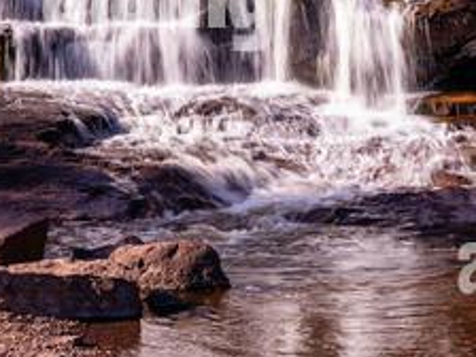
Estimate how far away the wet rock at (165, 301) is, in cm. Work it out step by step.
Endpoints: (143, 302), (191, 304)
Real size ≈ 35.1 cm
Size in the image = √((191 − 143)² + (304 − 302)²) = 48 px
Focal length ≈ 1080 px
Distance = focal length × real size ÷ size in the image = 1080 × 35.1 ÷ 48 = 789.8 cm
